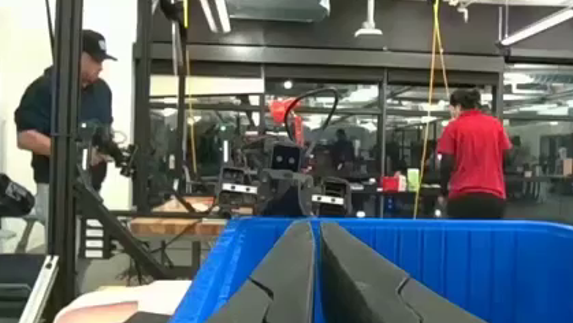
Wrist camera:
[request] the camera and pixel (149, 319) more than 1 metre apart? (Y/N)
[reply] N.
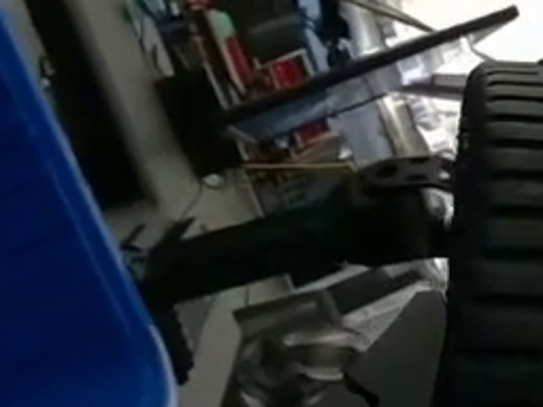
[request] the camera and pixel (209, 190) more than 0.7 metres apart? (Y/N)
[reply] Y.
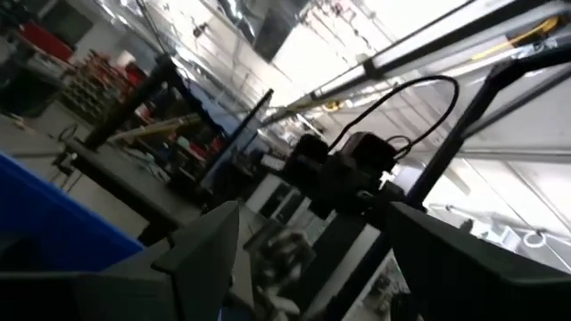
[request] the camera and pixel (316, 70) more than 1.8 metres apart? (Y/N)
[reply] Y.
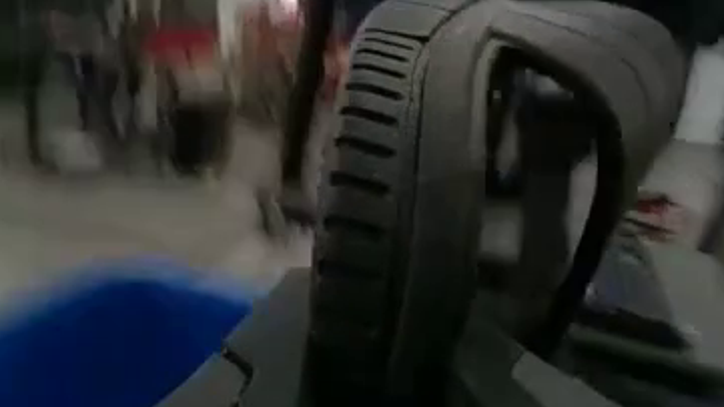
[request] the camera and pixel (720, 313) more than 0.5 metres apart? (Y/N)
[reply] Y.
